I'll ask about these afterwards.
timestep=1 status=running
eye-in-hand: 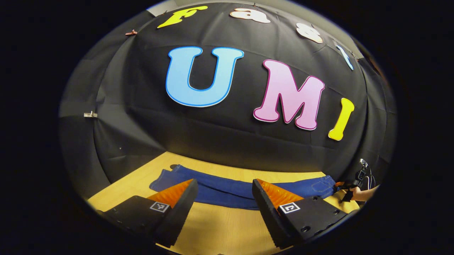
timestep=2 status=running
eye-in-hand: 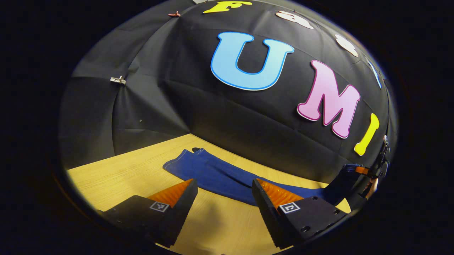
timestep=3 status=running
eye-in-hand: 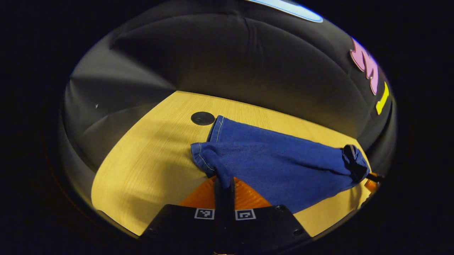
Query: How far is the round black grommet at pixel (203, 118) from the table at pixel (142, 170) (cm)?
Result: 17.8
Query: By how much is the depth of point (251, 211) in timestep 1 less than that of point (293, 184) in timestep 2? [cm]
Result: 12.3
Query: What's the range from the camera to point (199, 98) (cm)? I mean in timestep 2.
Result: 48.9
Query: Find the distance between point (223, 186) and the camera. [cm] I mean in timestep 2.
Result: 30.0
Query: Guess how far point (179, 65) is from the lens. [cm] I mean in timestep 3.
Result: 22.8
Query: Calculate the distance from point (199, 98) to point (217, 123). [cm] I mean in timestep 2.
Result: 15.1
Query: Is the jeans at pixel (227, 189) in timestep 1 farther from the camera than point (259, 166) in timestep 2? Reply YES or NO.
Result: NO
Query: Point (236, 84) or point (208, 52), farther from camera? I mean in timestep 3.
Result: point (236, 84)
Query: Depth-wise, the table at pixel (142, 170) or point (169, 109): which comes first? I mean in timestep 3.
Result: table at pixel (142, 170)
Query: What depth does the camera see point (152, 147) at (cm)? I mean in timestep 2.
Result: 37.6
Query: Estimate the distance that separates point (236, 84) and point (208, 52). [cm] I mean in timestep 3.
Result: 11.8
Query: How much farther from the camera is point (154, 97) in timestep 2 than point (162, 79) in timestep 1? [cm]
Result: 12.9
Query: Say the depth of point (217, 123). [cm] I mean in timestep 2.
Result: 51.8
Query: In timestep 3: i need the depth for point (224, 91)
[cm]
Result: 30.3
